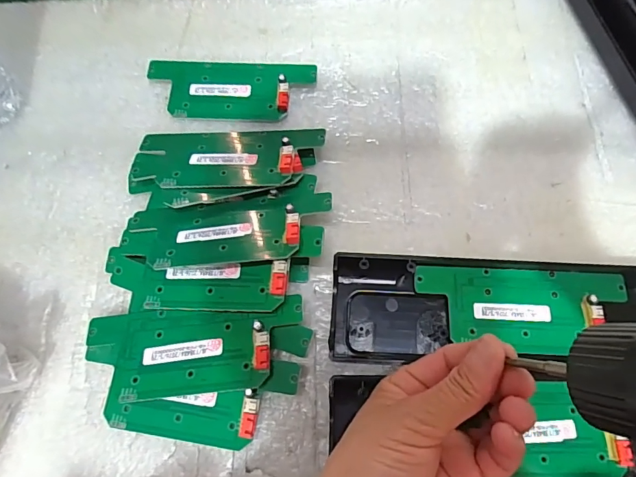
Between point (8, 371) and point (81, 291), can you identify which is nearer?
point (8, 371)

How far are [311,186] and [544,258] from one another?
17.3cm

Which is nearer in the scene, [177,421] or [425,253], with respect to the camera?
[177,421]

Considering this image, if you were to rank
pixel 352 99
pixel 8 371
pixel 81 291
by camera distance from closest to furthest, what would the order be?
1. pixel 8 371
2. pixel 81 291
3. pixel 352 99

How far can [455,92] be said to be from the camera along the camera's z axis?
0.334 metres

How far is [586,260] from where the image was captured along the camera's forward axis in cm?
28.0

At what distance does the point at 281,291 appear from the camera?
255 millimetres

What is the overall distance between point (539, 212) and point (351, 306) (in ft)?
0.509

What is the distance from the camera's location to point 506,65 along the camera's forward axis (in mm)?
340

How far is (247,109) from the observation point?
337mm

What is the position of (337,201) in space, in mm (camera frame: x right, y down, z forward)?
(15, -28, 307)

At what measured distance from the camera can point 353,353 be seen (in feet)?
0.874

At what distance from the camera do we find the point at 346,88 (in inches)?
13.54

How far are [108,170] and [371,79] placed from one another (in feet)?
0.721

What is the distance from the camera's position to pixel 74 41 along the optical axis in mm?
377

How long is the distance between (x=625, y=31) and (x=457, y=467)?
0.353 m

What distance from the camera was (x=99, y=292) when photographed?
0.974 ft

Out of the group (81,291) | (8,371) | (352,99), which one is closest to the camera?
(8,371)

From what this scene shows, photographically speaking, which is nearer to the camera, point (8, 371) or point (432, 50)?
point (8, 371)

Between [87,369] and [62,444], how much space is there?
4.4 cm

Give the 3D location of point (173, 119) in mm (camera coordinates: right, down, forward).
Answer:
(-114, -95, 340)

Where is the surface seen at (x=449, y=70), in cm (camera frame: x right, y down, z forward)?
(11.1, -14.1, 34.0)

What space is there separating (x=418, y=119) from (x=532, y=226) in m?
0.121
